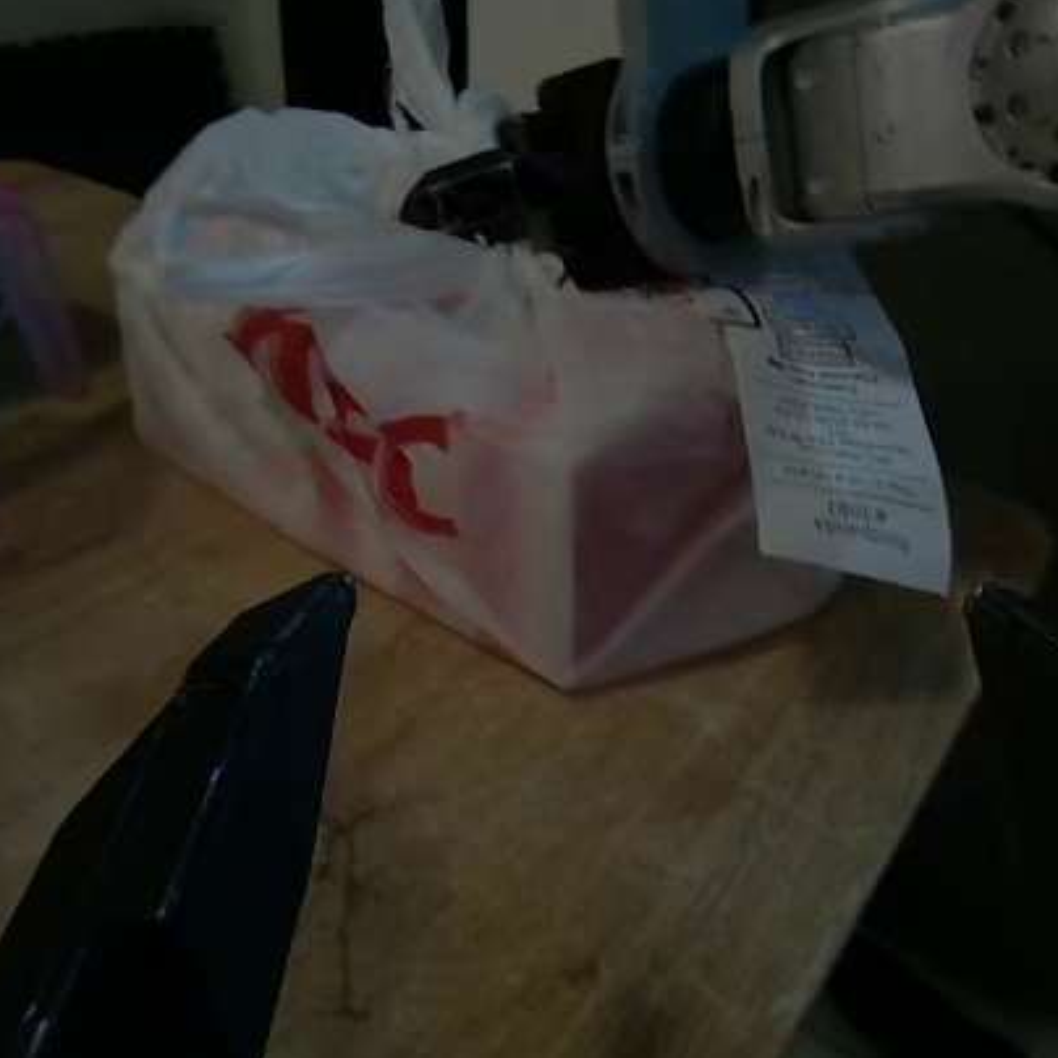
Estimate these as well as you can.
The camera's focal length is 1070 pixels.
Input: The printed receipt at (844, 472) width, in mm?
Output: 44 mm
